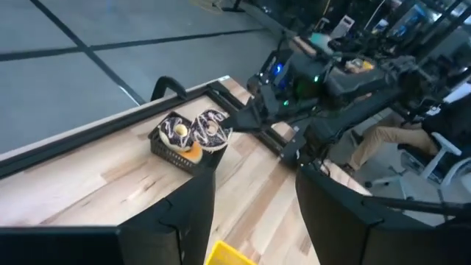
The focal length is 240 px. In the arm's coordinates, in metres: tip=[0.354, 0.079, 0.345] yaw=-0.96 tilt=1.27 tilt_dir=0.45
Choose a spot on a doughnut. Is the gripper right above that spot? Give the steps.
Doughnut: at (210, 135)
Spot straight below the gripper: below the picture
Gap right in the picture ≈ 0.040 m
Gap up in the picture ≈ 0.299 m
Picture right, in the arm's axes = (cos(yaw), sin(yaw)) = (cos(-0.96), sin(-0.96)) = (0.574, -0.819)
Picture up, in the arm's axes = (-sin(yaw), cos(yaw)) = (0.819, 0.574)
Move = gap right × picture right + gap up × picture up = 0.040 × (0.574, -0.819) + 0.299 × (0.819, 0.574) = (0.268, 0.139) m
Goal = tip + move = (0.354, 0.079) + (0.268, 0.139) = (0.622, 0.218) m
Distance to move = √(0.268² + 0.139²) = 0.302 m
Lined up (within 0.02 m)? 0.302 ≥ 0.02, so no
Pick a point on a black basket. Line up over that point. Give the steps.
Black basket: at (210, 161)
Spot straight below the gripper: below the picture
Gap right in the picture ≈ 0.070 m
Gap up in the picture ≈ 0.305 m
Picture right, in the arm's axes = (cos(yaw), sin(yaw)) = (cos(-0.96), sin(-0.96)) = (0.574, -0.819)
Picture up, in the arm's axes = (-sin(yaw), cos(yaw)) = (0.819, 0.574)
Move = gap right × picture right + gap up × picture up = 0.070 × (0.574, -0.819) + 0.305 × (0.819, 0.574) = (0.290, 0.118) m
Goal = tip + move = (0.354, 0.079) + (0.290, 0.118) = (0.644, 0.197) m
Distance to move = √(0.290² + 0.118²) = 0.313 m
Lined up before moving (within 0.02 m)? 0.313 ≥ 0.02, so no
